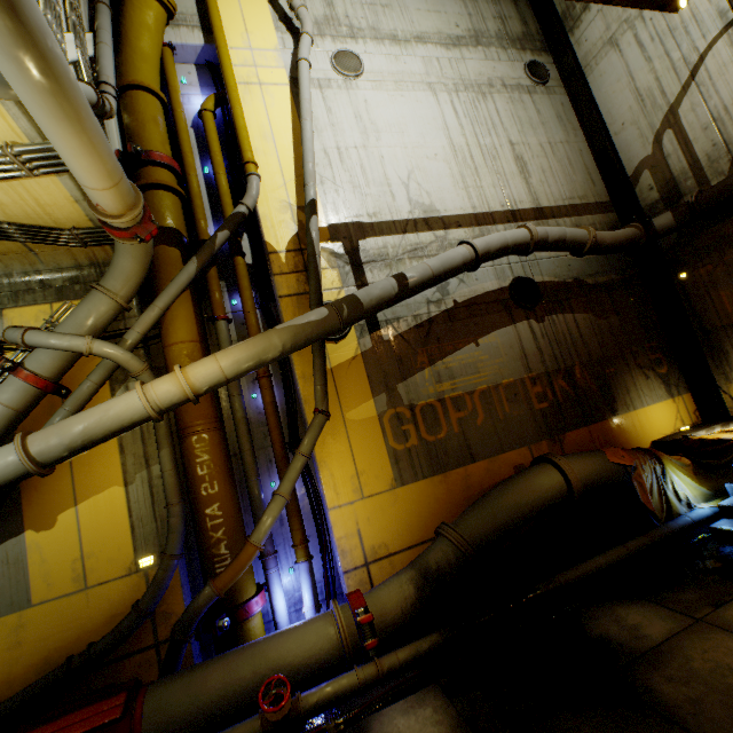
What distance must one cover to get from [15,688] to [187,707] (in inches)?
105

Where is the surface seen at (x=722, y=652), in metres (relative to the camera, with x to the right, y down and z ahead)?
(3.69, 2.96, 3.80)

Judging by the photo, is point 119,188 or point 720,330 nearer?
point 119,188

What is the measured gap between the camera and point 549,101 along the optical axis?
408 inches

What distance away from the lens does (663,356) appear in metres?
9.23

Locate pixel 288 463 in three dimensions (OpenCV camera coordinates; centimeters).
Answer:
(-139, 171, 648)

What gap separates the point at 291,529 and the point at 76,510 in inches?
128

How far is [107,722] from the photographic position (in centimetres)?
415

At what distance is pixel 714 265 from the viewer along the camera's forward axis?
8375 millimetres

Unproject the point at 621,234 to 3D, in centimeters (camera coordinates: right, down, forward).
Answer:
(563, -292, 809)

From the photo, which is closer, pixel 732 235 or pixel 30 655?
pixel 30 655

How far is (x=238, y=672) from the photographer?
15.0ft

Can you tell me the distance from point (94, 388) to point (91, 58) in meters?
5.89

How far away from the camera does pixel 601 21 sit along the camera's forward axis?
956 centimetres

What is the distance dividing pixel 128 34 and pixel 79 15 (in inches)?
66.6

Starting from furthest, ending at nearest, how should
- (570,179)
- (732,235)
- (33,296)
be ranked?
1. (570,179)
2. (732,235)
3. (33,296)

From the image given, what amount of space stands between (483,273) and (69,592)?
9368 mm

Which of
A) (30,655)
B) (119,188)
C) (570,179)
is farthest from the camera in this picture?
(570,179)

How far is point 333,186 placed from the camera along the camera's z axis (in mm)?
7953

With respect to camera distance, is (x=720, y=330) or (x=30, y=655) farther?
(x=720, y=330)

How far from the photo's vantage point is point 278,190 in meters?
7.59

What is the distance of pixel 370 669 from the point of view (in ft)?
14.9

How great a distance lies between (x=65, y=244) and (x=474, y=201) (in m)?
8.20
